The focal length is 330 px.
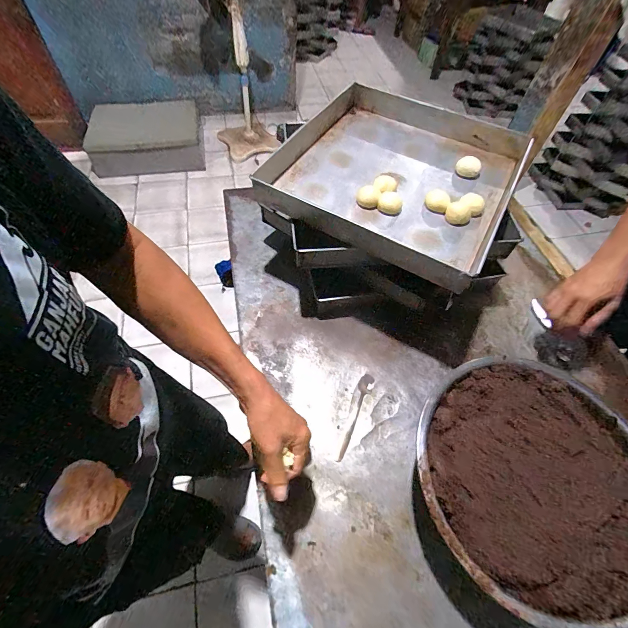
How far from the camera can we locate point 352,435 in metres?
0.608

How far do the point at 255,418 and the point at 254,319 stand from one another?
0.345 m

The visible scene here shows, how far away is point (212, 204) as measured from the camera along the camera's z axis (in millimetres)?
2135

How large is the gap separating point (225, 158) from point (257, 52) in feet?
2.224

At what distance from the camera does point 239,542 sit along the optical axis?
106.7cm

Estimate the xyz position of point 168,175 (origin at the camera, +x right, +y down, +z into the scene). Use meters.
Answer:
(-0.986, -0.940, 2.239)

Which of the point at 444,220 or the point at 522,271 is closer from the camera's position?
the point at 444,220

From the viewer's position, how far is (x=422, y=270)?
58.4 centimetres

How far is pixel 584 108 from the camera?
6.084 feet

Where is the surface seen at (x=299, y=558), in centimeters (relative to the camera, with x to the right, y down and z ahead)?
(-2.3, 37.3, 50.4)

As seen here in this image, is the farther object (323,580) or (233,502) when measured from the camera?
(233,502)

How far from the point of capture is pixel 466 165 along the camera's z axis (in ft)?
2.434

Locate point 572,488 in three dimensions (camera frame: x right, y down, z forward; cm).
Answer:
(35.7, 24.1, 45.4)

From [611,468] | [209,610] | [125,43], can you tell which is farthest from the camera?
[125,43]

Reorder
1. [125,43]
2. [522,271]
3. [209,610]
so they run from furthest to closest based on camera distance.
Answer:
[125,43] > [209,610] > [522,271]

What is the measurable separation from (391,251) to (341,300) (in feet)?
0.566

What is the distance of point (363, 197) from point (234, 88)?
216.4 cm

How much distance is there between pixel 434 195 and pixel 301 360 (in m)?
0.443

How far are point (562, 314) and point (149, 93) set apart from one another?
108.16 inches

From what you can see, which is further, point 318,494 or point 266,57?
point 266,57

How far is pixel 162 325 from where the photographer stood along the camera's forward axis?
0.395m

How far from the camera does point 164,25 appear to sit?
202.7 centimetres

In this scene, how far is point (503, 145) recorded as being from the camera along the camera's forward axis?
0.793m
